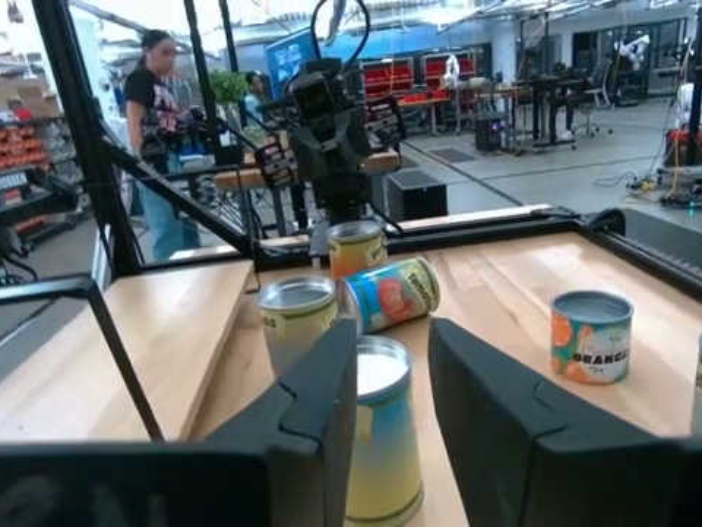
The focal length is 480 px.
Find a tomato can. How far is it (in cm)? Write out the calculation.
Location: (391, 293)
Edge pixels: (381, 267), (399, 322)
Apparent size = √((399 - 381)² + (322 - 267)²) = 58 px
Physical size ≈ 6.3 cm
Distance from the camera = focal length · physical size / apparent size = 480 · 6.3 / 58 = 52.1 cm
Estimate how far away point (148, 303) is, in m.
0.565
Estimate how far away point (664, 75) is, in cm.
473.9
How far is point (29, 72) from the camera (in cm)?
375.3
